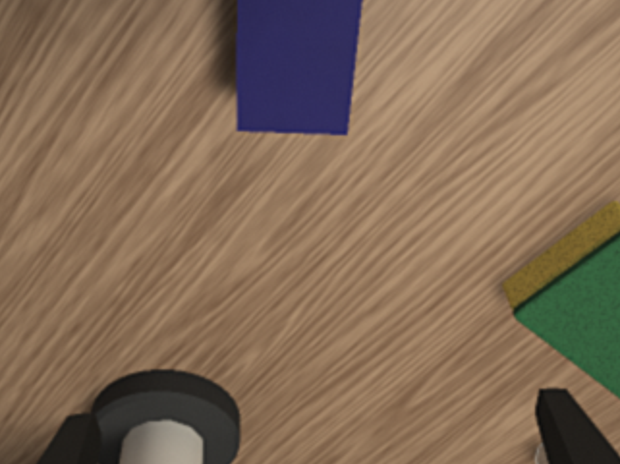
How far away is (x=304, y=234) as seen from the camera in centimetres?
39.0

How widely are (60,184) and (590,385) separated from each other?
33.0 centimetres

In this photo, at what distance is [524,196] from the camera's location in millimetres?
383

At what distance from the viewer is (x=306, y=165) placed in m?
0.366

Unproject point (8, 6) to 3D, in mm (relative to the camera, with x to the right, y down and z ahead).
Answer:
(-120, -90, 315)

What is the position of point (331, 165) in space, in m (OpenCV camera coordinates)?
(0.010, -0.031, 0.366)

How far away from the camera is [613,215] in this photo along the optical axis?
37.9 centimetres

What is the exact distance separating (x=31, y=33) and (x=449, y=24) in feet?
0.566

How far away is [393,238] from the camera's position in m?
0.395

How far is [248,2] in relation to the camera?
283 mm

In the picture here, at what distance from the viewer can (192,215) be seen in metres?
0.379

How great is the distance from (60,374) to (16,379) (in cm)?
2.6

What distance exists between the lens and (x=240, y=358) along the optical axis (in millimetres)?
440

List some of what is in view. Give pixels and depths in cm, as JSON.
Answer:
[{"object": "block", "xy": [298, 12], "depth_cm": 28.6}]
